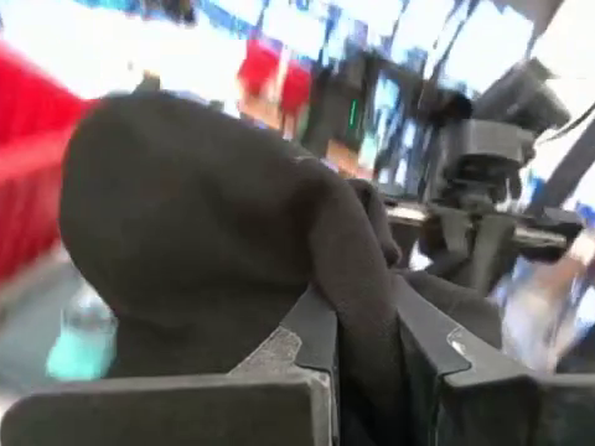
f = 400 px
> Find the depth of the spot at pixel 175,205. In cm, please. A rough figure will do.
13 cm
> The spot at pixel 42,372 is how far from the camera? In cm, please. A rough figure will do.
41 cm
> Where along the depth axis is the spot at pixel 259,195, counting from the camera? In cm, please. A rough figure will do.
12 cm
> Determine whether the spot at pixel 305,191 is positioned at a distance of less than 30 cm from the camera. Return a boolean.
True
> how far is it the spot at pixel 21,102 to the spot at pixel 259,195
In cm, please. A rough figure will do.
59 cm
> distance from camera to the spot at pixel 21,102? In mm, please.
563 mm
